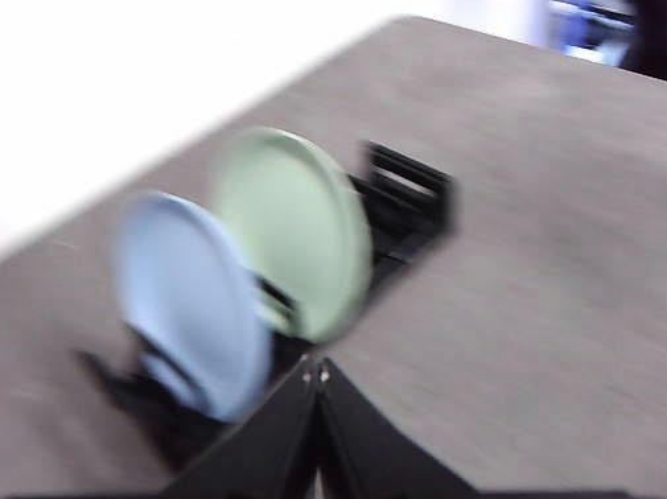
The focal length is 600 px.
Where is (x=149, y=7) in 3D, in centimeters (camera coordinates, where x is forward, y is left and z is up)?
(77.2, 23.6, 31.2)

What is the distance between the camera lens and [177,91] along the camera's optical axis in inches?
33.58

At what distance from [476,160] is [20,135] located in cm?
56.7

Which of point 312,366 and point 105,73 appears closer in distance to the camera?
point 312,366

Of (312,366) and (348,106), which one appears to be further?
(348,106)

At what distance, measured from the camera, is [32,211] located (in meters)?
0.76

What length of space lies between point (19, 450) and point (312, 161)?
0.38 m

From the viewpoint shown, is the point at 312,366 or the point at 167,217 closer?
the point at 312,366

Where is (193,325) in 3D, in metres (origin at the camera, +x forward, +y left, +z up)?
(0.551, 0.130, -0.070)

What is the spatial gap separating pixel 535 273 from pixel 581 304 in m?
0.06

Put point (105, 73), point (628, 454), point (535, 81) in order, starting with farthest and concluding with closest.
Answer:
1. point (535, 81)
2. point (105, 73)
3. point (628, 454)

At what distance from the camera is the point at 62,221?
0.79m

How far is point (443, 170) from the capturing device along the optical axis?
786mm

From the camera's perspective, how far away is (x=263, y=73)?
0.96 meters

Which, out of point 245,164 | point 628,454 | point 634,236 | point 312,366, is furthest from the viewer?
point 634,236

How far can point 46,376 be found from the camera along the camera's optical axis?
0.61 meters

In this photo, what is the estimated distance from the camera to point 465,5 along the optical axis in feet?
4.36

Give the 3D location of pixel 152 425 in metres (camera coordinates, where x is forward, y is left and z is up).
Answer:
(0.507, 0.154, -0.151)

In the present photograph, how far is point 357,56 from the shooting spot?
40.46 inches

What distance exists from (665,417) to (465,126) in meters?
0.47

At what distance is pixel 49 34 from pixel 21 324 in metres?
0.34

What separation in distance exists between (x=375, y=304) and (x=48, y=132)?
1.504 ft

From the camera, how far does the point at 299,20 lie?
975 millimetres
